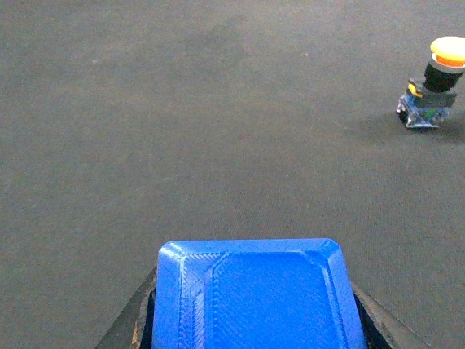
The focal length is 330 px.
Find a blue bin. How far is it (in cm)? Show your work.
Pixel: (254, 314)
Edges: (154, 315), (357, 315)
Size in the image = 357 - 154 = 203 px
Actual size ~ 4.4 cm
Distance = focal length * actual size / size in the image = 330 * 4.4 / 203 = 7.2 cm
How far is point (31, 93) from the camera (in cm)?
40.9
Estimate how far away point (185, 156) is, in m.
0.323
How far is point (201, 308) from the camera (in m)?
0.067
